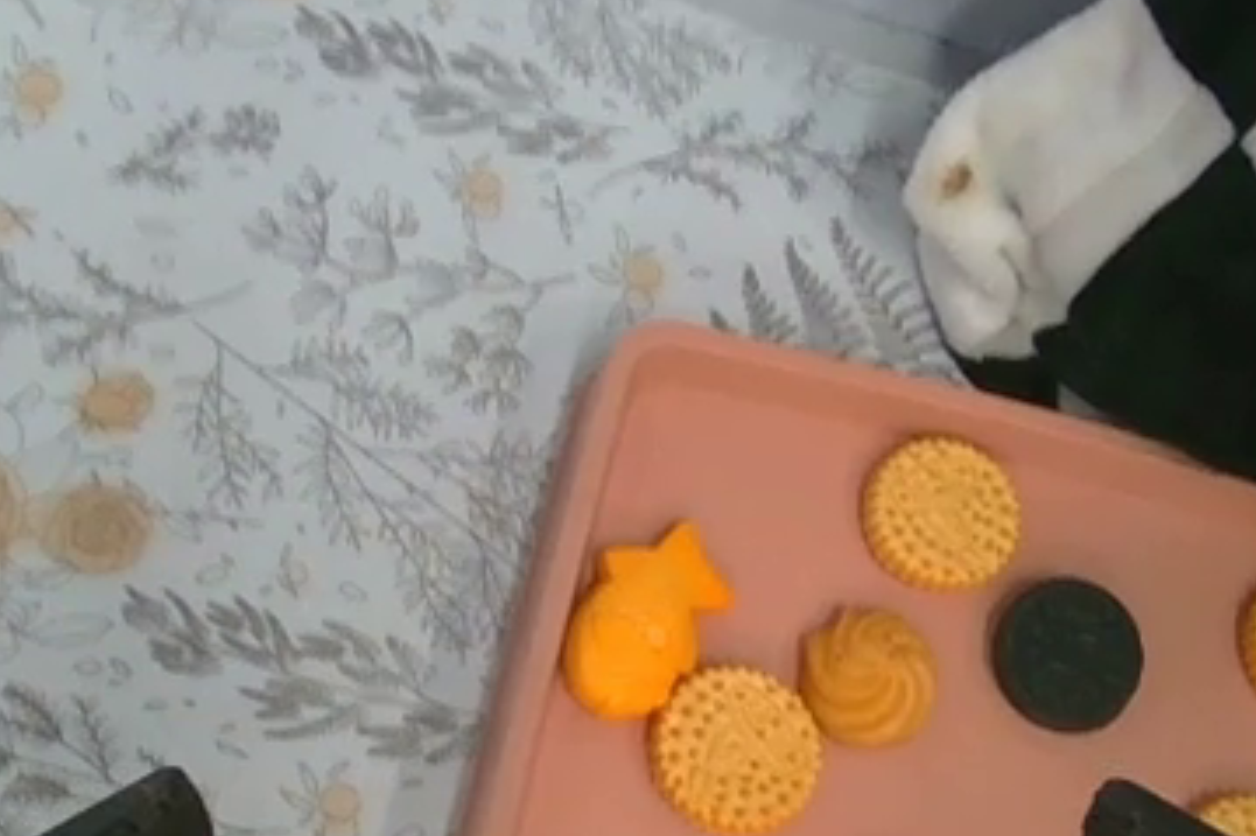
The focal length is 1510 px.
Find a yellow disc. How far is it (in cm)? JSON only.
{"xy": [739, 746], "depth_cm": 41.8}
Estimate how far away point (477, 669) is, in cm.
43.8
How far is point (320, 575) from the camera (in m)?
0.435
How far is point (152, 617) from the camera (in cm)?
42.3
